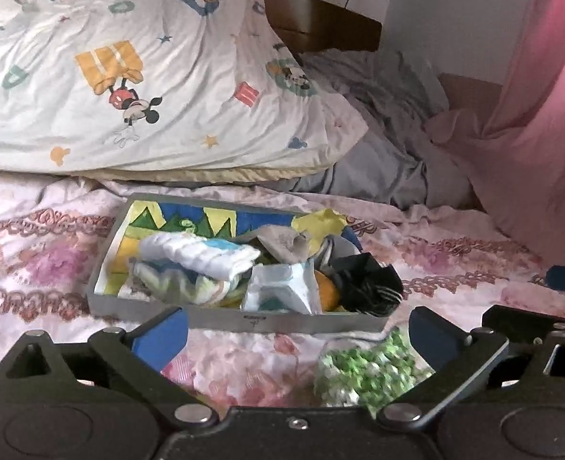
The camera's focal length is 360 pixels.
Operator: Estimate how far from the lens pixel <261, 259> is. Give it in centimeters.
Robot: Estimated at 41 cm.
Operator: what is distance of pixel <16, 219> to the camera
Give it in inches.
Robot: It's 17 in away.
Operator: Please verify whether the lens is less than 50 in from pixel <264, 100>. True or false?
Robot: true
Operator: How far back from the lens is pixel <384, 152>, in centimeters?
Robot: Maybe 74 cm.
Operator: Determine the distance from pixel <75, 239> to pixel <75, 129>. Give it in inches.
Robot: Looks like 7 in.
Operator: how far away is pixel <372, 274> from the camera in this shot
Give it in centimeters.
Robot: 40 cm, roughly.
